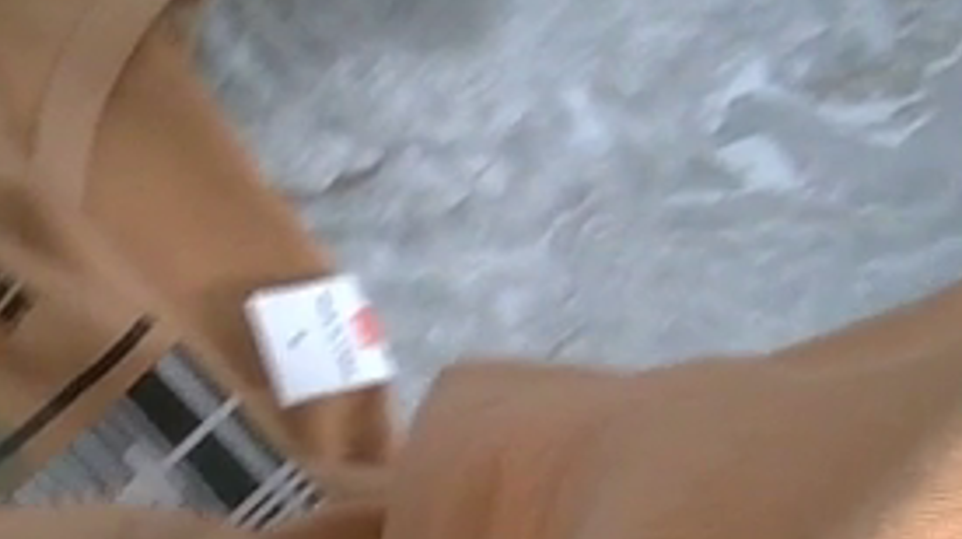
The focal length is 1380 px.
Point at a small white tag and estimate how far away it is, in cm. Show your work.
Position in the image: (316, 334)
Edge pixels: (306, 282), (334, 397)
Size in the image = sqrt((334 - 306)**2 + (397 - 282)**2) = 118 px
Physical size ~ 2.7 cm
Depth = focal length * physical size / size in the image = 1380 * 2.7 / 118 = 31.6 cm
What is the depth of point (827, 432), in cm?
8.2
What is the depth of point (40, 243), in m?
0.27
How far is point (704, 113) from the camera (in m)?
0.42
